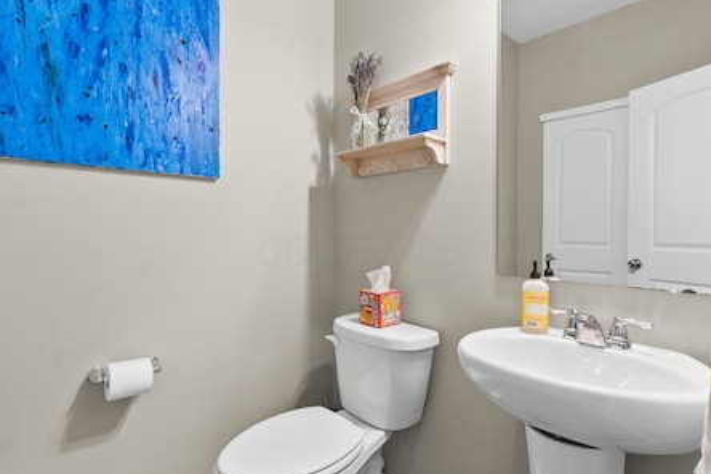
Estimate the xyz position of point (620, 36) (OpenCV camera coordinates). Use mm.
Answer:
(701, -529, 1041)

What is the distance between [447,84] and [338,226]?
776 millimetres

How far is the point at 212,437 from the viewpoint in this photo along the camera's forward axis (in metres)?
1.47

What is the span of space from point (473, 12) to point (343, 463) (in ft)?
4.85

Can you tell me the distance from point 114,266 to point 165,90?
62 centimetres

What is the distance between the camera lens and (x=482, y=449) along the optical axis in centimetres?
128

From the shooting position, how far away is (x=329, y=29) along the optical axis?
1.85 metres

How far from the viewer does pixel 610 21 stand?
3.48 ft

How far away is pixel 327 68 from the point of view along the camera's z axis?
184 cm

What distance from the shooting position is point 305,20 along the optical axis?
1.76 meters

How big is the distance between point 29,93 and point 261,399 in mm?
1298

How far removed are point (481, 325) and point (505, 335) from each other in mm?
200

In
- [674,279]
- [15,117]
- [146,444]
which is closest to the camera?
[674,279]

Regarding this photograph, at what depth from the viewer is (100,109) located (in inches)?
48.8

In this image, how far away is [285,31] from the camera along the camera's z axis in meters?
1.69

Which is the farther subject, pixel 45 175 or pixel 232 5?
pixel 232 5

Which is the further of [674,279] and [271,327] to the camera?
[271,327]

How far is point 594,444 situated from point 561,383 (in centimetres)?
17

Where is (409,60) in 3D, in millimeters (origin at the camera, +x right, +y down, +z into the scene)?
(208, -680, 1523)

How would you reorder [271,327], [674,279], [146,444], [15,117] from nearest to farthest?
[674,279] → [15,117] → [146,444] → [271,327]

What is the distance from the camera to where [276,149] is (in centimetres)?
165

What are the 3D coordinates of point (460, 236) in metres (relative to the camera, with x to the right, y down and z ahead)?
(0.37, 0.00, 1.35)

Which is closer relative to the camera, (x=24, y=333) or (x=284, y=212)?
(x=24, y=333)
